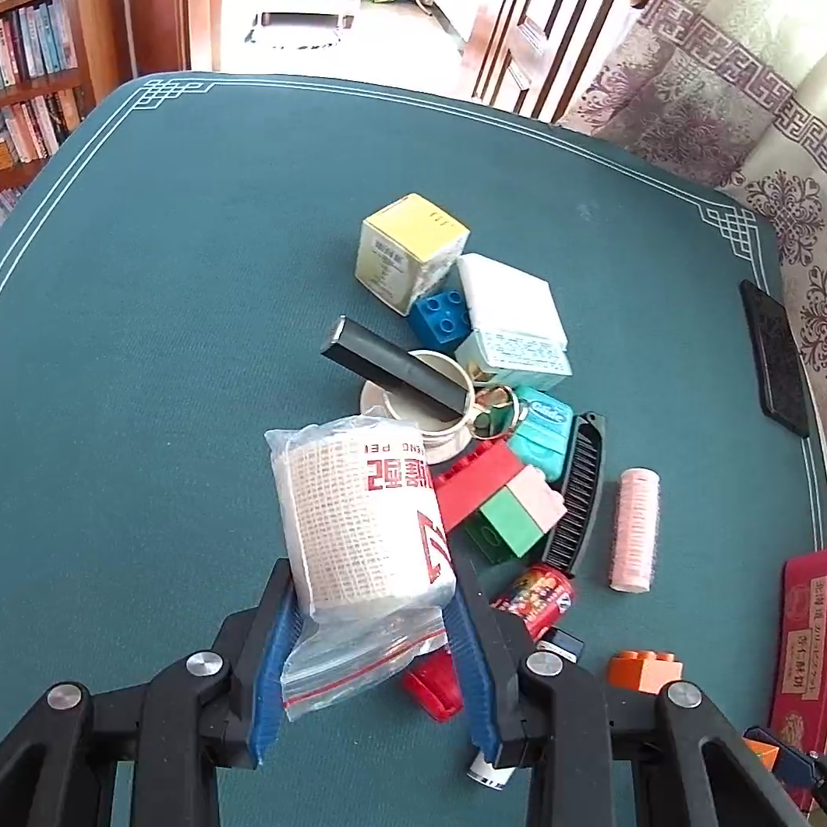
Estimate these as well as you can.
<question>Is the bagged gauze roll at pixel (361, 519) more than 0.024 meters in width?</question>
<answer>yes</answer>
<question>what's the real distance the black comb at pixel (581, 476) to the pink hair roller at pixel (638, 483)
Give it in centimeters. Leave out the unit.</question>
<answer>3.7</answer>
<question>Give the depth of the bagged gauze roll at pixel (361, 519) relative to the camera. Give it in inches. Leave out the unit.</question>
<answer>4.0</answer>
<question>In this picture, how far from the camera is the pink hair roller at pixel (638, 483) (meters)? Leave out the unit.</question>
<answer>0.244</answer>
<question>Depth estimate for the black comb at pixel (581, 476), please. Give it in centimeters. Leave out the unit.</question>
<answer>25.0</answer>
